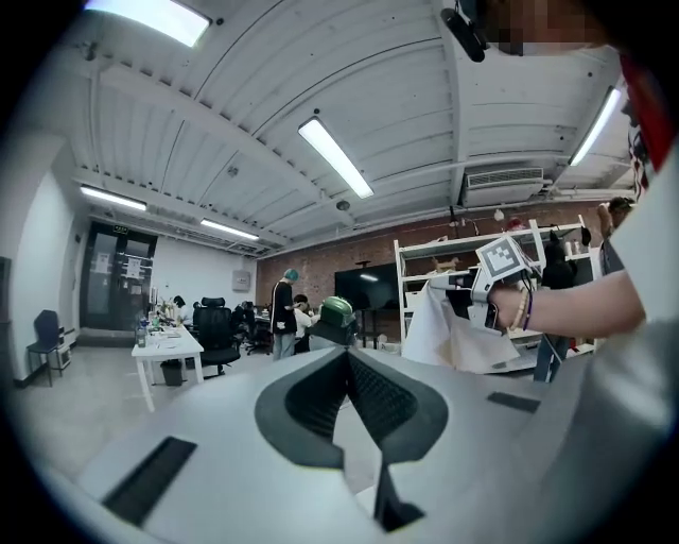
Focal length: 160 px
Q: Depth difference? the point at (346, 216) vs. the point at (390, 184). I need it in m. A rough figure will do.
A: Approx. 0.8 meters.
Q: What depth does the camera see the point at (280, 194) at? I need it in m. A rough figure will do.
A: Approx. 2.4 meters.
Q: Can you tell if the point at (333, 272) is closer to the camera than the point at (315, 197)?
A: No.
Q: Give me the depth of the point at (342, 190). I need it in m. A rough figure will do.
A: Approx. 2.4 meters.
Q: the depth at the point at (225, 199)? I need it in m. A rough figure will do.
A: Approx. 2.3 meters.
